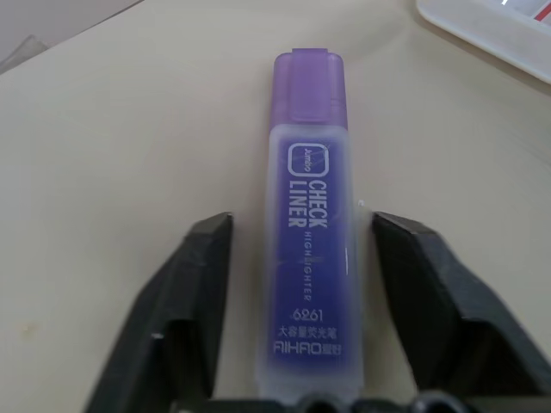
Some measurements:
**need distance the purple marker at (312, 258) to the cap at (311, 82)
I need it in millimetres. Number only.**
63

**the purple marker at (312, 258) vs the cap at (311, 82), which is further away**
cap

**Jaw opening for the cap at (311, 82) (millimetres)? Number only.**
25

